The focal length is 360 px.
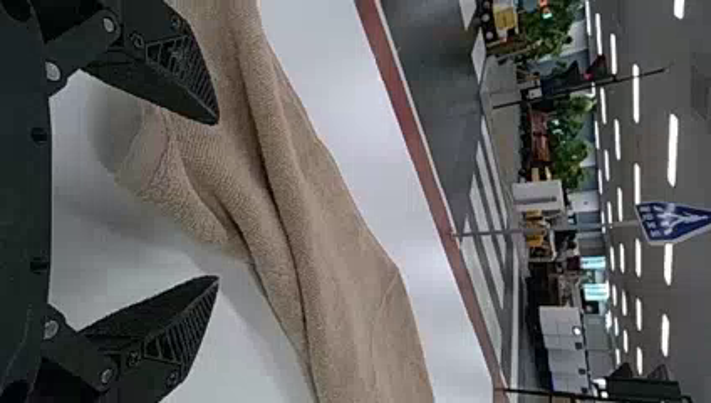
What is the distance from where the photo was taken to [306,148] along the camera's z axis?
315 millimetres

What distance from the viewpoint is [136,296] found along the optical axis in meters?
0.188

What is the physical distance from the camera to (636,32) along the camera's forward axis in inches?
269.00

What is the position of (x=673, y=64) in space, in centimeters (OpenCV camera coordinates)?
(466.3, -198.6, 528.5)

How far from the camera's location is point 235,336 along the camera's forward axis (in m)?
0.238

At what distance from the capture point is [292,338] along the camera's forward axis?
278mm

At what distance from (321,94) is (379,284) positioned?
21.0cm

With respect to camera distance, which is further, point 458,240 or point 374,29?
point 458,240

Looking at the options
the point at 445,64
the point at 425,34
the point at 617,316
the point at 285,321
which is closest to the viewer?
the point at 285,321

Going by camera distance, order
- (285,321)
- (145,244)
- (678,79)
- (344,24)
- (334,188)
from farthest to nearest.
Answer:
(678,79), (344,24), (334,188), (285,321), (145,244)

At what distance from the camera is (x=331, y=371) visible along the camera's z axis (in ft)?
0.983

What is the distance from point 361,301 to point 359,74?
0.874ft

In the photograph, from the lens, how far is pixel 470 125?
5.158 meters

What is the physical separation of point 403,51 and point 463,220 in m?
1.997

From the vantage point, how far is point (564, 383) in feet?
24.434

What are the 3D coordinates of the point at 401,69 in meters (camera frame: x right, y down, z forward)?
(0.374, -1.062, 2.960)

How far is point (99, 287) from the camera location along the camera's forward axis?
6.82 inches

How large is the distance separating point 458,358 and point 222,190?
1.879 feet

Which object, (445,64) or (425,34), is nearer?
(425,34)

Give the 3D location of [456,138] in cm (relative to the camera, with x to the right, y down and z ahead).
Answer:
(122.0, -74.0, 437.9)

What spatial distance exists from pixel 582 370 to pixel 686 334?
2.177m

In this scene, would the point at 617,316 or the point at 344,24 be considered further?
the point at 617,316

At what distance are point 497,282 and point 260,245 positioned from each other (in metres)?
5.581
